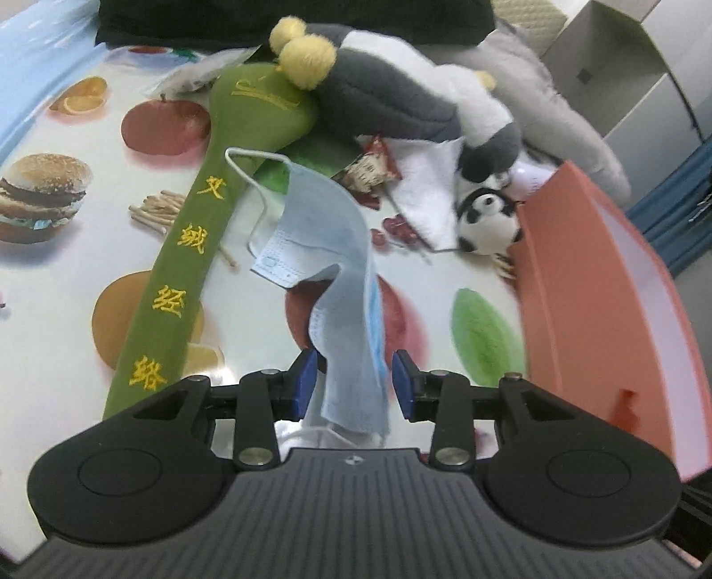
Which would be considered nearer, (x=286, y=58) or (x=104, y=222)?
(x=104, y=222)

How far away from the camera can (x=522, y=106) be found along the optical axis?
0.511m

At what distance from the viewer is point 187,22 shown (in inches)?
10.91

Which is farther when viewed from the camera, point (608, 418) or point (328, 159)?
point (328, 159)

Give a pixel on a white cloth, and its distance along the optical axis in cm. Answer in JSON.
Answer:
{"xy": [426, 196], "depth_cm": 30.5}

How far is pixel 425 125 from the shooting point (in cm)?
27.9

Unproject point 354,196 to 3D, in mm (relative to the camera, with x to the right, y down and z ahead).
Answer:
(0, -71, 280)

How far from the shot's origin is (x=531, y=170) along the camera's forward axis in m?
0.410

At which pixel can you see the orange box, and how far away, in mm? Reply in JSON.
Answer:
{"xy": [578, 290], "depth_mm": 244}

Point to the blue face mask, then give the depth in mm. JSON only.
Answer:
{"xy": [334, 249], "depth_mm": 189}

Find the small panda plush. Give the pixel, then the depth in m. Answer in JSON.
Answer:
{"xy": [487, 218], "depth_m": 0.283}

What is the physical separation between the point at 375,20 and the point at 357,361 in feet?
1.387

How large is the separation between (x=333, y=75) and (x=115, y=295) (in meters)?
0.217

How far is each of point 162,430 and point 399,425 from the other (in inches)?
6.09

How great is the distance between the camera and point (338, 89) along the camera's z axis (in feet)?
0.756

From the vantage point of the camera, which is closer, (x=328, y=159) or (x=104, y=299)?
(x=104, y=299)

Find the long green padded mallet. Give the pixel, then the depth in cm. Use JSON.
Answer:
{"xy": [177, 285], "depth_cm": 14.6}

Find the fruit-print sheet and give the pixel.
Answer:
(53, 276)

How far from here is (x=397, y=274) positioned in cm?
25.8

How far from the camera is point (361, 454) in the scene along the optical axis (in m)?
0.061

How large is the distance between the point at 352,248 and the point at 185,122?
204 millimetres

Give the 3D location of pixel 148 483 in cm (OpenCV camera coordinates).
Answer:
(-3.8, 3.8, 4.4)

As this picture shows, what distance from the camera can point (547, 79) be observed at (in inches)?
41.98
